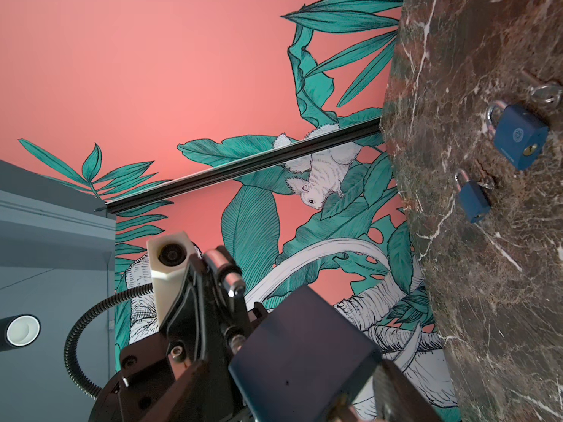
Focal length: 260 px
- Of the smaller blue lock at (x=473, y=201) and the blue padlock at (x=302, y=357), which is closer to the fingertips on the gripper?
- The blue padlock.
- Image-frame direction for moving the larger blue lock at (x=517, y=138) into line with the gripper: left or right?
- Left.
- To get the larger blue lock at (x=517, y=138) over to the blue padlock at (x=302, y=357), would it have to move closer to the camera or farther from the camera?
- Closer.
